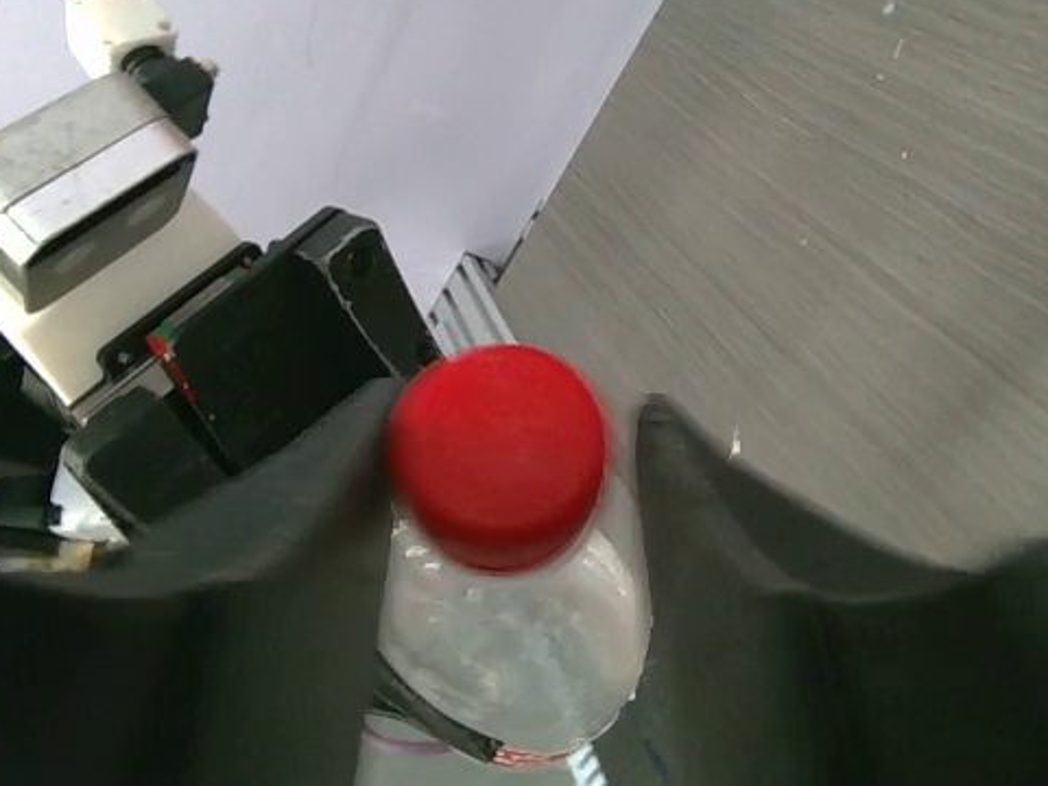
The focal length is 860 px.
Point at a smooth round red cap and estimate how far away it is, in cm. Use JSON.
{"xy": [498, 431], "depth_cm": 12.5}
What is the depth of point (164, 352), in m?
0.20
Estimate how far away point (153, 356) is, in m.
0.20
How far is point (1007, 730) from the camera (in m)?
0.04
